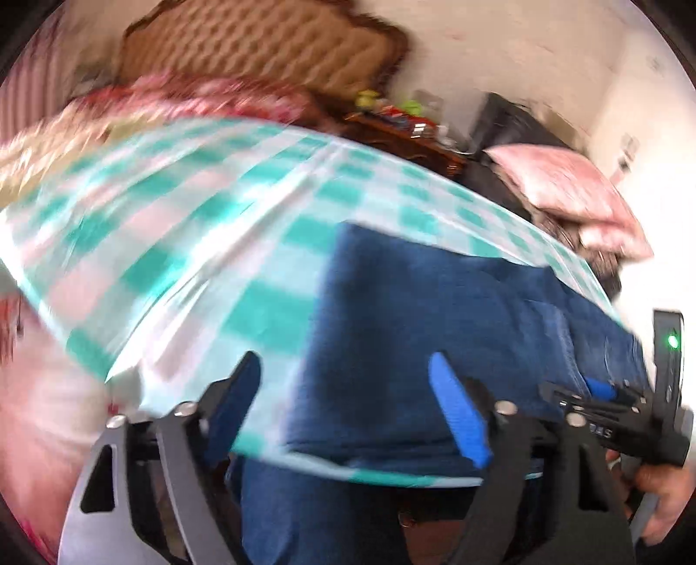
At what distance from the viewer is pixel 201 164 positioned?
0.335 m

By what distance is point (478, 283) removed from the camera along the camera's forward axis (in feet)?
0.899

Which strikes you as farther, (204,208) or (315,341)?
(204,208)

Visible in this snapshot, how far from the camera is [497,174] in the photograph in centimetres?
96.6

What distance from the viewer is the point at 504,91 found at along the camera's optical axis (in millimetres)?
1045

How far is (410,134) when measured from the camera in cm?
107.0

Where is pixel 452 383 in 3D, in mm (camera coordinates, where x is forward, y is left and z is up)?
(85, -37, -35)

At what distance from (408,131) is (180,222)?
1.193m

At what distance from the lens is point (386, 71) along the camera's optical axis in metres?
1.080

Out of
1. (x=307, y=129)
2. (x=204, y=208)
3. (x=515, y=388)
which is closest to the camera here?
(x=515, y=388)

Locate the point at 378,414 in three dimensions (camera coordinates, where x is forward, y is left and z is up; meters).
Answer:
(0.152, -0.020, -0.079)

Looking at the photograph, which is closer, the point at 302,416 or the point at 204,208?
the point at 302,416

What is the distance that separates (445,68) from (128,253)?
164.9 cm

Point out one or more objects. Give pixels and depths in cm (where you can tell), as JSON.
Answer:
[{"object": "checked cloth", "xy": [175, 243], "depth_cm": 21.5}, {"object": "jeans", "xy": [435, 314], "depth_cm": 23.1}, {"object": "small green light", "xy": [674, 340]}]

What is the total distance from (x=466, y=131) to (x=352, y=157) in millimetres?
1105

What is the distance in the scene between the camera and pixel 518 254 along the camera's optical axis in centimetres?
41.4

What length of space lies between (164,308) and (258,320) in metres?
0.075

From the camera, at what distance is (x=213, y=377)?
0.144 metres
